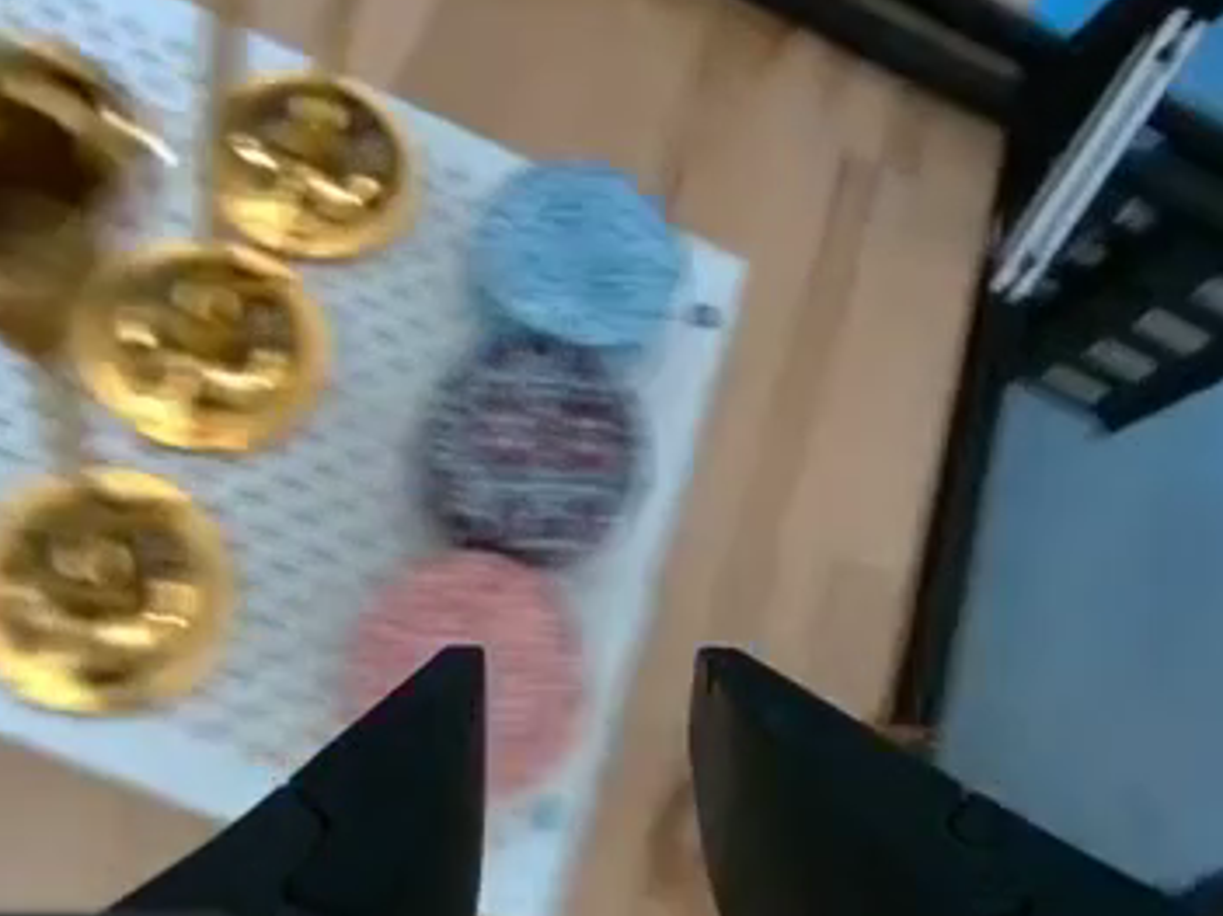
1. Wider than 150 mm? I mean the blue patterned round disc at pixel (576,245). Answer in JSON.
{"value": false}
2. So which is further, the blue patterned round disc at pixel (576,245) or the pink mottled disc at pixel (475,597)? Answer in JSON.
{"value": "blue patterned round disc"}
